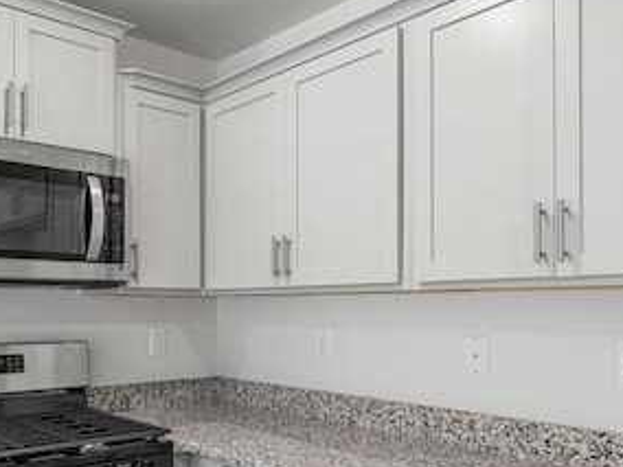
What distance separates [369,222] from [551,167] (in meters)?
0.54

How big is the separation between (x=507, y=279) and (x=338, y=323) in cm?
91

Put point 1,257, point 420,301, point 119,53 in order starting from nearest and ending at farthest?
1. point 1,257
2. point 420,301
3. point 119,53

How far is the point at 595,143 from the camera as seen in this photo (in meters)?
1.65

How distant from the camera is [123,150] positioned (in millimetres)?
2359

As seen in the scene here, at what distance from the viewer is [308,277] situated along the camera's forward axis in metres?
2.23

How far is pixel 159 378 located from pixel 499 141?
169cm

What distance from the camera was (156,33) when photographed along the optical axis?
110 inches

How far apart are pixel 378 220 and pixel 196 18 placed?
1.22 metres

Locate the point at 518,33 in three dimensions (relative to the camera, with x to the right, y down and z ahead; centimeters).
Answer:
(49, -48, 180)

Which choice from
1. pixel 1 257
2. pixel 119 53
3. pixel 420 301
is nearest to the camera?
pixel 1 257

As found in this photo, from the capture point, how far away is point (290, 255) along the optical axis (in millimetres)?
2292

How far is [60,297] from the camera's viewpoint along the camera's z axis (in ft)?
8.02

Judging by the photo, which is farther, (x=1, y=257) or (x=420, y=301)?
(x=420, y=301)

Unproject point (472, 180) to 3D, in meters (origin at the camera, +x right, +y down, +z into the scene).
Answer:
(0.41, -0.13, 1.86)

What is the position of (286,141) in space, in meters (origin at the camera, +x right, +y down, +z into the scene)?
(-0.10, -0.31, 2.34)

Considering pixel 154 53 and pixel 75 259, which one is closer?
pixel 75 259

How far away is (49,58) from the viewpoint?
2.12m

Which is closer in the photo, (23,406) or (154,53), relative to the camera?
(23,406)

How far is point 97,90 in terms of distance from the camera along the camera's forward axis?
2.25m

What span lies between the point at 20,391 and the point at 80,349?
276 millimetres

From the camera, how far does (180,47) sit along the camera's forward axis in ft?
9.69

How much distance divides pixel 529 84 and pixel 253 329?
1569 millimetres
